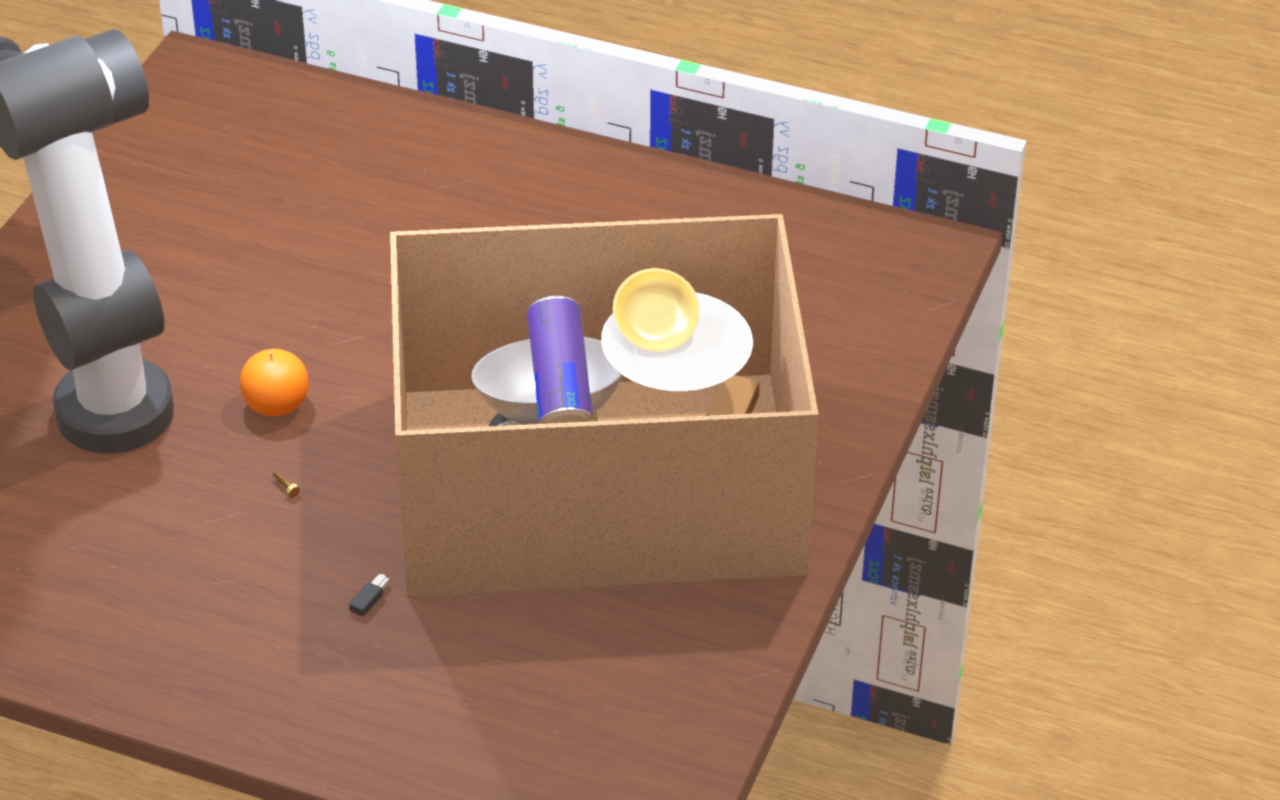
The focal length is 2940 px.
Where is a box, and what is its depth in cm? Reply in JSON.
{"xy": [735, 397], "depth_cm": 300.9}
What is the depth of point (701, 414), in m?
3.103
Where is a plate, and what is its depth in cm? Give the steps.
Location: (689, 360)
Edge pixels: (610, 362), (749, 328)
Apparent span = sqrt((749 - 610)^2 + (362 - 328)^2) = 143 px
True span ≈ 14.9 cm
Distance = focal length * true span / apparent span = 2940 * 14.9 / 143 = 306.3 cm
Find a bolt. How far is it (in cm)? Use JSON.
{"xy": [291, 488], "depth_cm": 300.3}
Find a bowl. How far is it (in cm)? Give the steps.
Location: (656, 310)
Edge pixels: (626, 279), (686, 339)
Apparent span = sqrt((686 - 626)^2 + (339 - 279)^2) = 85 px
True span ≈ 8.7 cm
Distance = focal length * true span / apparent span = 2940 * 8.7 / 85 = 300.9 cm
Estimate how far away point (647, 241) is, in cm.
300.9
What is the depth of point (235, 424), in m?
3.092
